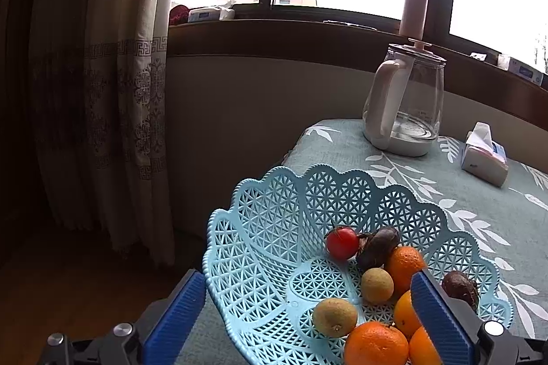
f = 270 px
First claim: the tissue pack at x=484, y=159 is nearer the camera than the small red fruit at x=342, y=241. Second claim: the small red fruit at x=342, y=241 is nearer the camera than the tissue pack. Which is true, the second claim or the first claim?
the second claim

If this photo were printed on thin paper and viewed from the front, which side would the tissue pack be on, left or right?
right

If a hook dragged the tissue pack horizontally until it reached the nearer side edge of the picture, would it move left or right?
right

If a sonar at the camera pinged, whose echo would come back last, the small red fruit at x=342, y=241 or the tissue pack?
the tissue pack

